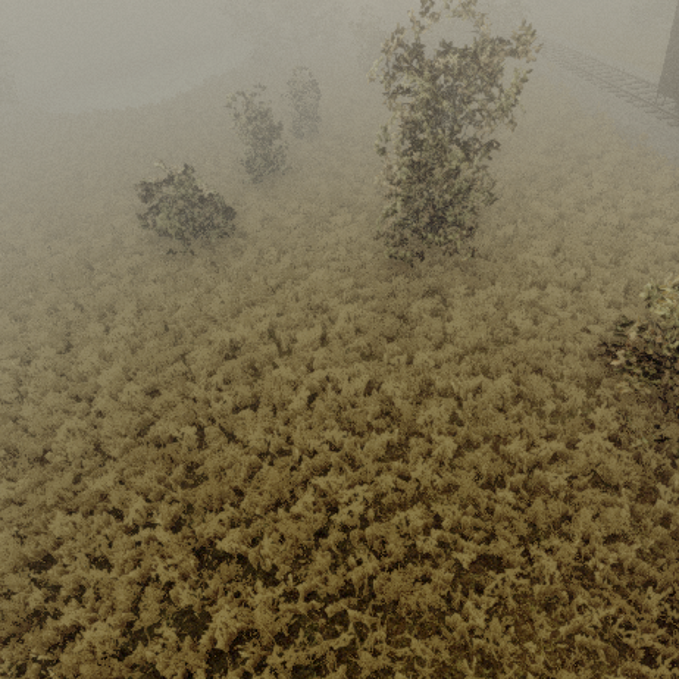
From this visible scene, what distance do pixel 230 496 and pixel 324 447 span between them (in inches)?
78.6

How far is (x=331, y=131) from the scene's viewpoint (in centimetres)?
2805

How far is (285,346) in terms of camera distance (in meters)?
13.0

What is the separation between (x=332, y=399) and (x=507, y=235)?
330 inches

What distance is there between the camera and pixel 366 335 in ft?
38.4

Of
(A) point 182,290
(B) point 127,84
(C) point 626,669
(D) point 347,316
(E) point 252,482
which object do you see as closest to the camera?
(C) point 626,669

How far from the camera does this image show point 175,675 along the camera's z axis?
7.04 m

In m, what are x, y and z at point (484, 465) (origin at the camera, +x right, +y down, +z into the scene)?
(2.67, 2.31, 8.30)

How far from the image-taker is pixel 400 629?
6.86 metres

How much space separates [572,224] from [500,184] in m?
4.38

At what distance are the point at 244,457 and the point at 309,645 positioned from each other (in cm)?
377

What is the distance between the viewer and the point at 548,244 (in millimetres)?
14078

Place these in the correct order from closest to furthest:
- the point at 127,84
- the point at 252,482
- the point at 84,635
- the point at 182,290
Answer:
1. the point at 84,635
2. the point at 252,482
3. the point at 182,290
4. the point at 127,84

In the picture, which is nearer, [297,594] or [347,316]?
[297,594]

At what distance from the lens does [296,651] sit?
6.93 meters

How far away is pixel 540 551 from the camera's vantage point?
285 inches

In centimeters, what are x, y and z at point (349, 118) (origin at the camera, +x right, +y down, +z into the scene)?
(71, -1314, 2887)

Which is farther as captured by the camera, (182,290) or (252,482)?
(182,290)

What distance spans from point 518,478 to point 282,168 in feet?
60.9

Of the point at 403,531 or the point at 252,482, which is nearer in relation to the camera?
the point at 403,531
